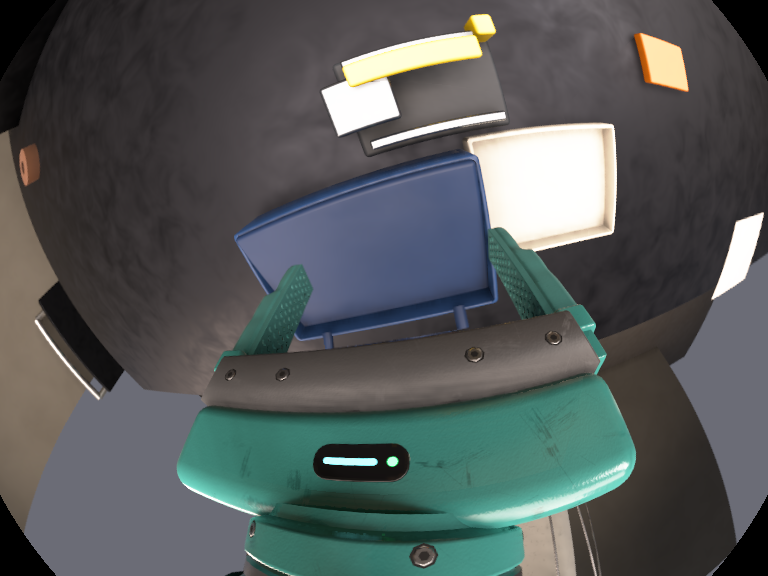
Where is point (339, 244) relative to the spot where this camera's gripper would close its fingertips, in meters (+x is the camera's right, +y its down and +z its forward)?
(-0.043, -0.020, 0.063)

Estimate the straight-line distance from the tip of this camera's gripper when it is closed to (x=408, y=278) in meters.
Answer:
0.092

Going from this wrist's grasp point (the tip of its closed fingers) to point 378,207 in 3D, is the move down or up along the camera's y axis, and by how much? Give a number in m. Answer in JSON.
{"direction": "up", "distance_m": 0.044}

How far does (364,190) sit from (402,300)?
0.121m

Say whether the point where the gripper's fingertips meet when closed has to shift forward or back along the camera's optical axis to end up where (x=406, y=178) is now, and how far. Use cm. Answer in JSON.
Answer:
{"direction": "forward", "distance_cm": 2.3}

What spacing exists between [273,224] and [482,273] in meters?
0.192

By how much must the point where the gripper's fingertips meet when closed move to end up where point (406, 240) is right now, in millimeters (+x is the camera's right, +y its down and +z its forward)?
(12, -22, 60)

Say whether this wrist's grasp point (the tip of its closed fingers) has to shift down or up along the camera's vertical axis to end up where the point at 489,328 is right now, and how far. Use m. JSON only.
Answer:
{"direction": "down", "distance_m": 0.027}

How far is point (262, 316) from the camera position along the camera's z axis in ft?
0.380

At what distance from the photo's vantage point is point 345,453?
0.043 metres

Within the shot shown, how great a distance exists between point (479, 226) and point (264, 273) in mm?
201

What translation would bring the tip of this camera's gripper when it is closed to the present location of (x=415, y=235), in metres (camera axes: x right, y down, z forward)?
(0.019, -0.026, 0.056)

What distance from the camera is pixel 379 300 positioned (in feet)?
0.864

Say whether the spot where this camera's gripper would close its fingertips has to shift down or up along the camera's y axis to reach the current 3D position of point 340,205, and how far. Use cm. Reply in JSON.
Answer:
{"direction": "up", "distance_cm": 4.6}

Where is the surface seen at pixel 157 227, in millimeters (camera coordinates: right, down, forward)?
(-314, -84, 262)

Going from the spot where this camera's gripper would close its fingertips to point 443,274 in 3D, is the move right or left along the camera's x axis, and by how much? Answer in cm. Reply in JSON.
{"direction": "right", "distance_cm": 4.9}

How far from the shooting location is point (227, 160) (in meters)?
0.217

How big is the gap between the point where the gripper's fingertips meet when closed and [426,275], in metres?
0.093

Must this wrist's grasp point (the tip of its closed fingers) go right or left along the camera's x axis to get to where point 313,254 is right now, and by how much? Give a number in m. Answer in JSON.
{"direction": "left", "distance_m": 0.068}

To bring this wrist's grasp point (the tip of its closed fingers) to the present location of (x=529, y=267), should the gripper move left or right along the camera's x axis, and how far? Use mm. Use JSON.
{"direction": "right", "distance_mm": 55}
